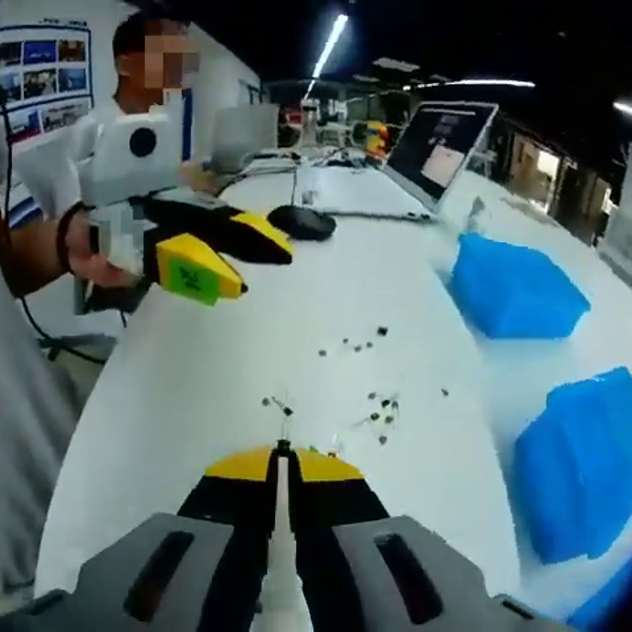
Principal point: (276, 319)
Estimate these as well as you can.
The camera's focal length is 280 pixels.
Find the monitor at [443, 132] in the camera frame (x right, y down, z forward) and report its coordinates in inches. (12.8, -14.7, 15.6)
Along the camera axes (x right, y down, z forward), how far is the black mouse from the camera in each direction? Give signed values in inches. (1.3, -4.8, 13.6)
